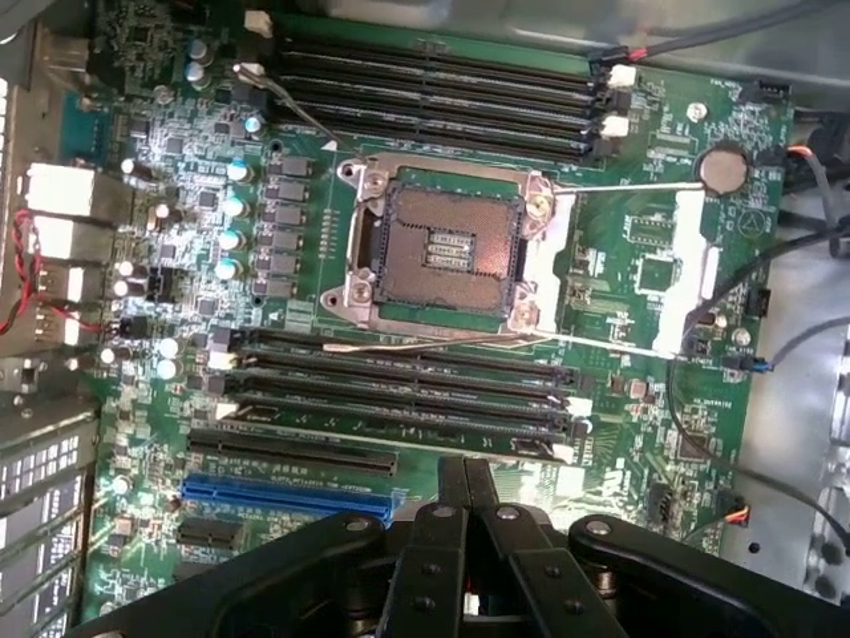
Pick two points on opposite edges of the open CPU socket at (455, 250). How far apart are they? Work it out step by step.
Physical size ≈ 8.5 cm
Endpoints: (349, 237), (553, 262)
Size in pixels = √((553 - 349)² + (262 - 237)²) = 206 px
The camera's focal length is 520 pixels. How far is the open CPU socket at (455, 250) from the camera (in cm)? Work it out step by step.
Distance from the camera = focal length · physical size / size in pixels = 520 · 8.5 / 206 = 21.5 cm
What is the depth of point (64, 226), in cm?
19.4
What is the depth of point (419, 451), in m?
0.230
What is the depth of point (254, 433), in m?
0.229
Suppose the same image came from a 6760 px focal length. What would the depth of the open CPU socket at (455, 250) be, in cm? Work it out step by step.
Distance from the camera = focal length · physical size / size in pixels = 6760 · 8.5 / 206 = 278.9 cm
